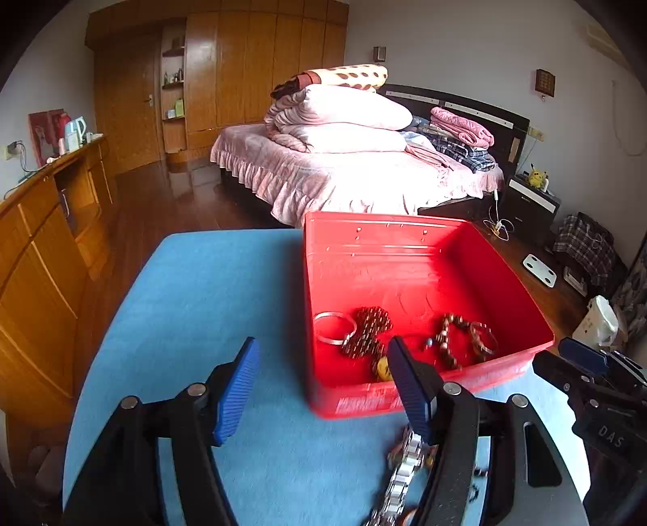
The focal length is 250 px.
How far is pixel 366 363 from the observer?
0.723 ft

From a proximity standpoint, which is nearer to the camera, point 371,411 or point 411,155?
point 371,411

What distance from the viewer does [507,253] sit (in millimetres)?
1398

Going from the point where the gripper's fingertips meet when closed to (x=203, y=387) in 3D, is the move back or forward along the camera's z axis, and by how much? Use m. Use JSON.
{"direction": "back", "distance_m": 0.060}

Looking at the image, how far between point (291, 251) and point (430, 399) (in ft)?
0.996

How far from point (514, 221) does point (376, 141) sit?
1411mm

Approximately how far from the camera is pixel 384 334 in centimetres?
24.9

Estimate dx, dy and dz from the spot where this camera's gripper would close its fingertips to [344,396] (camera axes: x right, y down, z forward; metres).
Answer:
(0.014, 0.042, 0.015)

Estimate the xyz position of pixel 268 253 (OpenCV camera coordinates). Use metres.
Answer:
(-0.077, -0.032, 0.344)

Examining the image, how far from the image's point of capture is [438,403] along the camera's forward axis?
0.222 feet

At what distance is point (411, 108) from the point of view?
224.9cm

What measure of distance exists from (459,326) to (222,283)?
0.293 meters

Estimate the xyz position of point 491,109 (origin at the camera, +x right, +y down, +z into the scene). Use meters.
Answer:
(1.582, -1.559, 1.536)

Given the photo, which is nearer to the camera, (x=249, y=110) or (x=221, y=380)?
(x=221, y=380)

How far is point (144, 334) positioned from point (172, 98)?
11.163 feet

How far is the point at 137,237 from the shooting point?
128.2 centimetres

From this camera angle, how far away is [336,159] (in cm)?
93.0

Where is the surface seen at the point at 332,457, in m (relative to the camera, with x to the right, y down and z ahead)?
(0.007, 0.141, 0.156)

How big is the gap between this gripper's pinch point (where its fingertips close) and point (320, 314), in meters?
0.133

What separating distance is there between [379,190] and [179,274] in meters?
0.842

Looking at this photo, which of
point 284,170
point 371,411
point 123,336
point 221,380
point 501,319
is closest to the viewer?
point 221,380

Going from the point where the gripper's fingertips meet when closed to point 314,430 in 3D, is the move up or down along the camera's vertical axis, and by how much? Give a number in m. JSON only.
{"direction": "down", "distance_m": 0.090}

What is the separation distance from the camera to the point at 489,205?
1.674 meters

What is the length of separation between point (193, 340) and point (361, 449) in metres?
0.191

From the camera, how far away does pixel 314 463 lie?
0.152m

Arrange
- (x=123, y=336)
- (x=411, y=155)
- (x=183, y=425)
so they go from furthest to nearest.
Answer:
(x=411, y=155), (x=123, y=336), (x=183, y=425)

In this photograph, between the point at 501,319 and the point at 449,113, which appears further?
the point at 449,113
